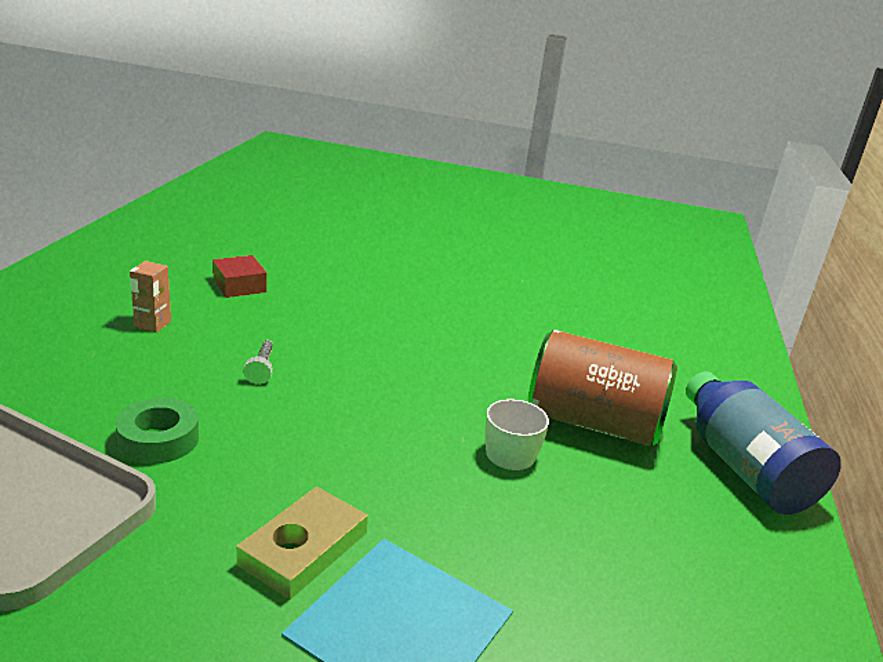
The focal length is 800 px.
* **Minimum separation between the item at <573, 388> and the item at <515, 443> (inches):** 0.6
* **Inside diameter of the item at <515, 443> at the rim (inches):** 1.8
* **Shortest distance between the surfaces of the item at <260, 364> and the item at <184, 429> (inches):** 2.7
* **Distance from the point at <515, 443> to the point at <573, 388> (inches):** 2.9
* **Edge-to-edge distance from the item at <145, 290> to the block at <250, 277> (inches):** 2.8
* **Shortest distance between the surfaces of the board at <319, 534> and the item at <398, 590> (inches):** 0.5
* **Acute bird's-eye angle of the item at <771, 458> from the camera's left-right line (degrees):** 71
